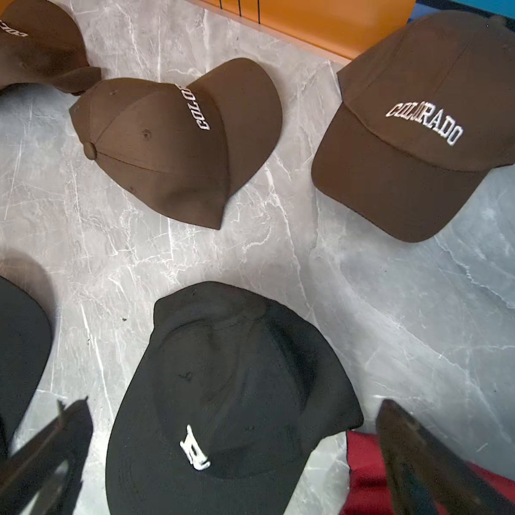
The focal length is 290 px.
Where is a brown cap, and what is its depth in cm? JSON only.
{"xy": [452, 93], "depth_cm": 25.9}
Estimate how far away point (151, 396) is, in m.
0.277
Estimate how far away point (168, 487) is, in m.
0.254
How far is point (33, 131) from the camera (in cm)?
41.5
